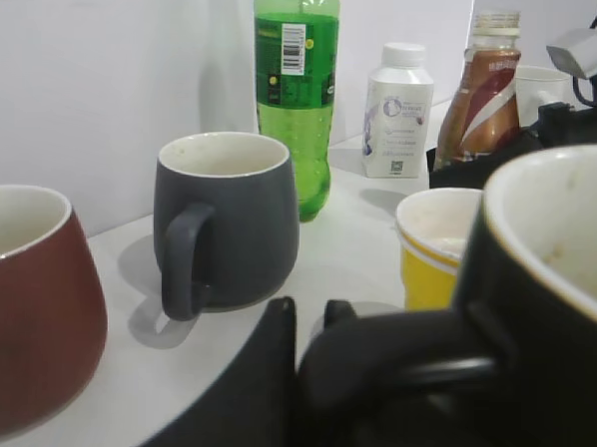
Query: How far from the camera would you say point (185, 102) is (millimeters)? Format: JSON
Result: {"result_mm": 395}
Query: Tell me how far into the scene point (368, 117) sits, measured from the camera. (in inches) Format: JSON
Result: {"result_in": 18.2}
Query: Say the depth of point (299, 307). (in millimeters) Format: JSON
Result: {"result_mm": 297}
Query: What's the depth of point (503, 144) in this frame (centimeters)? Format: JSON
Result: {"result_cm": 35.2}
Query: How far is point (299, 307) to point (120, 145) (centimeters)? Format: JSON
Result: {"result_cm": 18.5}
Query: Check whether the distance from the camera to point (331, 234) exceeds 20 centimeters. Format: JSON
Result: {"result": true}
